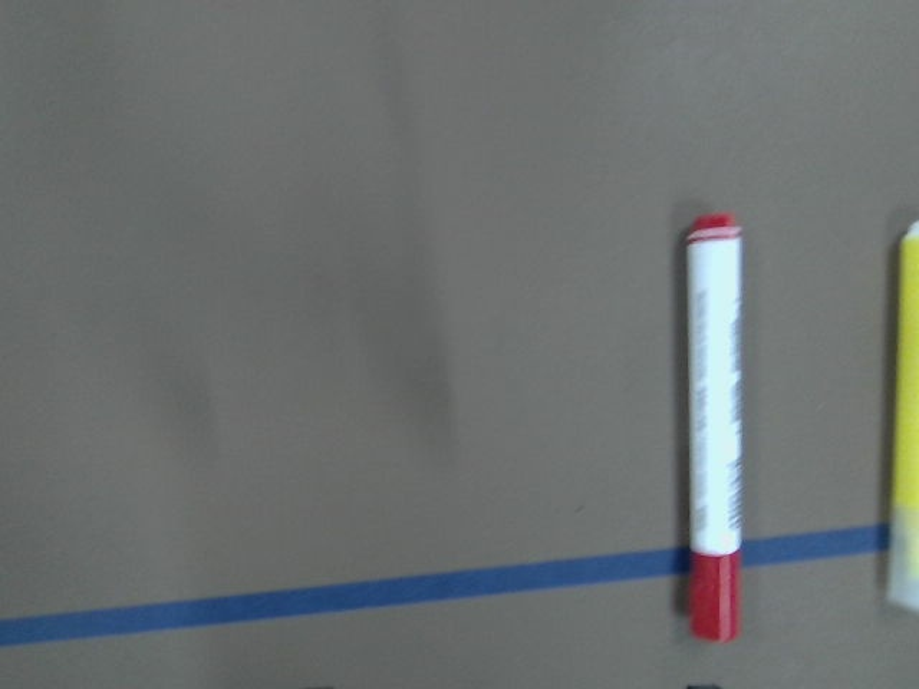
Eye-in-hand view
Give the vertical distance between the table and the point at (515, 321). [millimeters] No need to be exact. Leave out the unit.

0

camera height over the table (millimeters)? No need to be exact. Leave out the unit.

226

